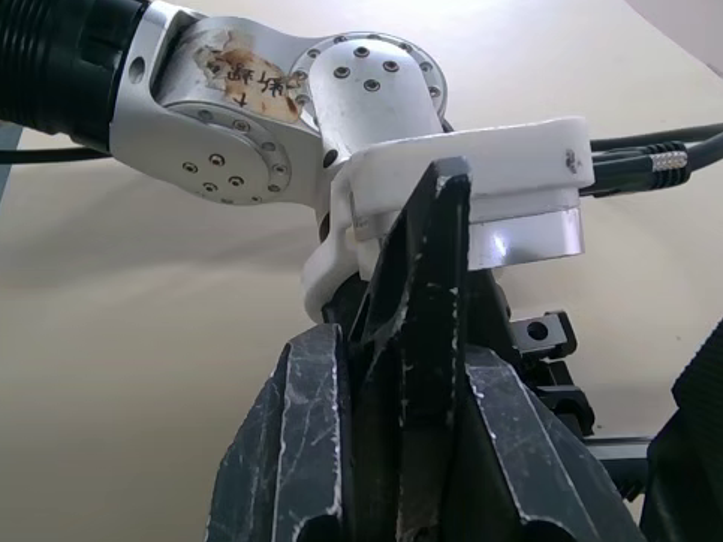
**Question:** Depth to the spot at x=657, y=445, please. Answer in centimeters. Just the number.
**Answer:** 12.5

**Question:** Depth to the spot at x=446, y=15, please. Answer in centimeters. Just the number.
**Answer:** 39.2

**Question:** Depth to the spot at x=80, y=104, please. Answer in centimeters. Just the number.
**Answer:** 19.0

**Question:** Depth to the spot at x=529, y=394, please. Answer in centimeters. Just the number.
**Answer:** 7.5

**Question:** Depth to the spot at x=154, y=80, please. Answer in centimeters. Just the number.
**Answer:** 19.2

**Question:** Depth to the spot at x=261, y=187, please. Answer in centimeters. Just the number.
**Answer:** 21.3

